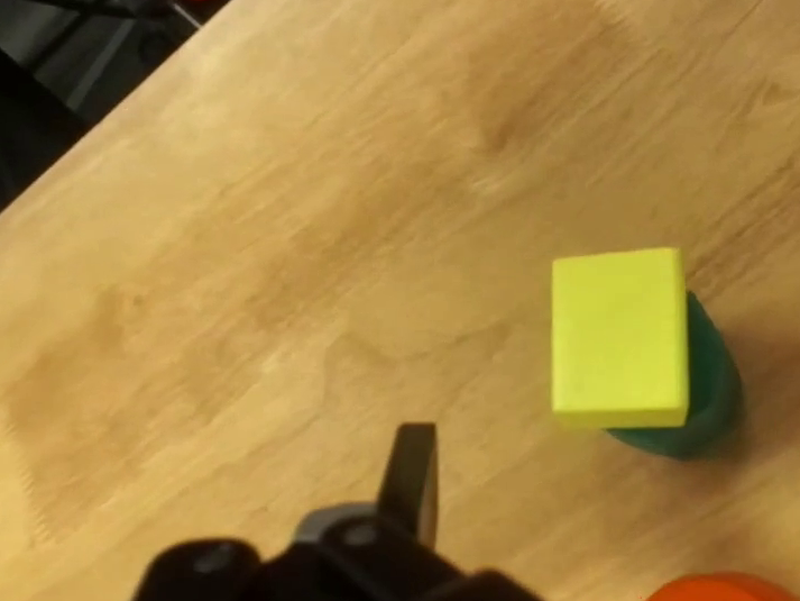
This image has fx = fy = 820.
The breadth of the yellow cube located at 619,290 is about 2.8 centimetres.
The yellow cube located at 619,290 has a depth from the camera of 17.2 centimetres.
